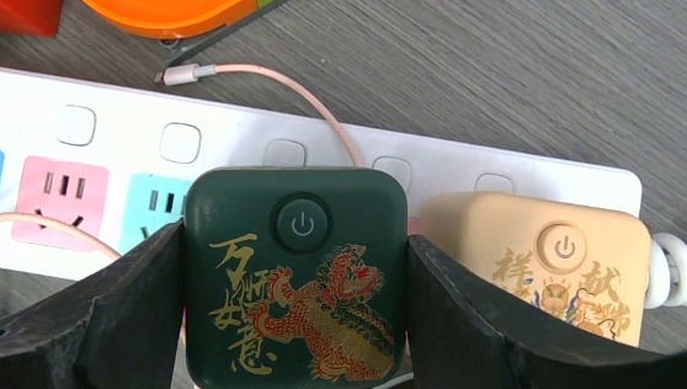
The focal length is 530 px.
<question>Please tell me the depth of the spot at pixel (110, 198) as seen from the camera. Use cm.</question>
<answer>It's 20.1 cm away.</answer>
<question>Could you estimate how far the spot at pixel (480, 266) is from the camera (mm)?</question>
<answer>Depth: 155 mm.</answer>
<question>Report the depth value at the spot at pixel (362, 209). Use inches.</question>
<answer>5.2 in from the camera.</answer>
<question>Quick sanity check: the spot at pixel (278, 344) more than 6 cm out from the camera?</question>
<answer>Yes.</answer>
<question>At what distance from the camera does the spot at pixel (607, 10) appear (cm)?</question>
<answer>The camera is 25.4 cm from the spot at pixel (607, 10).</answer>
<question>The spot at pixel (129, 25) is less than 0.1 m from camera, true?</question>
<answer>No.</answer>
